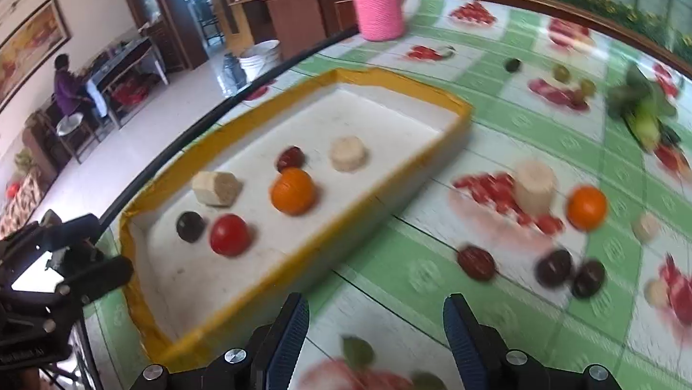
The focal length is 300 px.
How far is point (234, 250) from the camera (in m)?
0.204
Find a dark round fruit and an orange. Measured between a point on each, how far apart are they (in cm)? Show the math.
Dark round fruit: pixel (189, 225), depth ≈ 21.8 cm
Orange: pixel (293, 191), depth ≈ 21.0 cm
Gap in the image plane ≈ 10.2 cm
Depth gap = 21.8 − 21.0 = 0.8 cm
Total distance = √(gap in the image plane² + depth gap²) = √(10.2² + 0.8²) = 10.2 cm
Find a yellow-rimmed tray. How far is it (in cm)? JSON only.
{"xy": [195, 304], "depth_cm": 18.9}
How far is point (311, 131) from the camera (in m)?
0.292
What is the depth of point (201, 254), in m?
0.217
